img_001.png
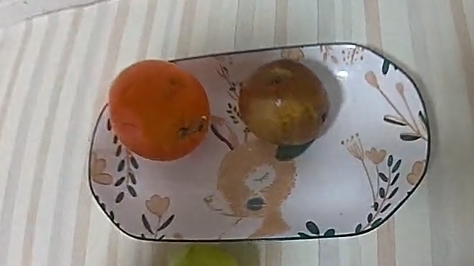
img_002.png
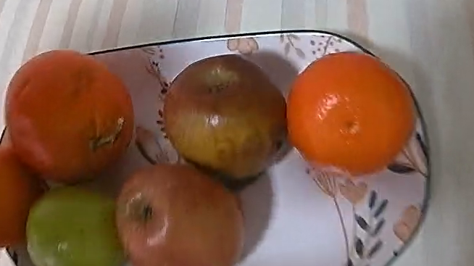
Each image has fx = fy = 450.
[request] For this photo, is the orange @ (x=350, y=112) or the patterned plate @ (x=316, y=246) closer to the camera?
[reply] The orange.
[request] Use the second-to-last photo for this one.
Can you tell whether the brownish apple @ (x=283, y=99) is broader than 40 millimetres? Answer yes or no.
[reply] Yes.
